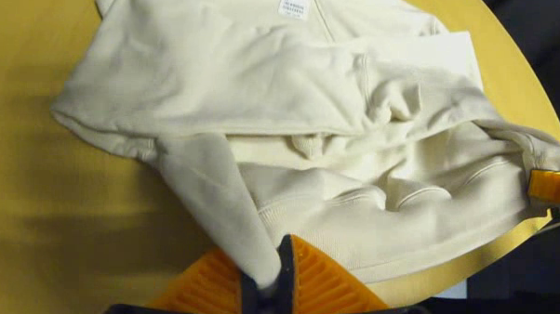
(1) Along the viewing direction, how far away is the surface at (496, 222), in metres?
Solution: 0.186 metres
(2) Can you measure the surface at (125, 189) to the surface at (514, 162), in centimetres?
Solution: 32.8 centimetres
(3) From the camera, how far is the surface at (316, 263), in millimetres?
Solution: 117 millimetres
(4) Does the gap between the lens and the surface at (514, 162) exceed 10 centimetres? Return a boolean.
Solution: true
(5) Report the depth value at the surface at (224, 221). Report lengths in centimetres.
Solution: 13.0 centimetres
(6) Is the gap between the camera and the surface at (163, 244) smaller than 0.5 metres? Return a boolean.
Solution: true
